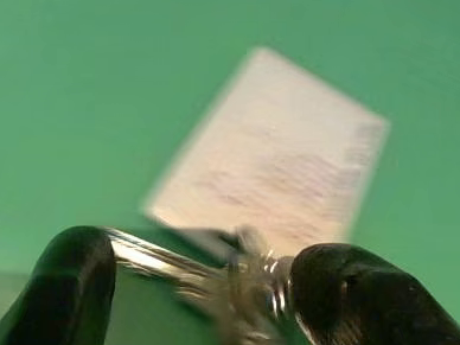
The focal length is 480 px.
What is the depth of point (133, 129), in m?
0.13
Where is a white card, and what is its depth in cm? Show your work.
Location: (280, 160)
Endpoints: (198, 125), (352, 219)
Apparent span = sqrt((352 - 198)^2 + (219 - 125)^2) = 180 px
Physical span: about 5.1 cm
Distance = focal length * physical span / apparent span = 480 * 5.1 / 180 = 13.6 cm
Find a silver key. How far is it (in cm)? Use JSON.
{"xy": [243, 294], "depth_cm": 11.5}
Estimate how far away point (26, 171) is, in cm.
12.1
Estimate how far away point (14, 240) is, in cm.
11.1
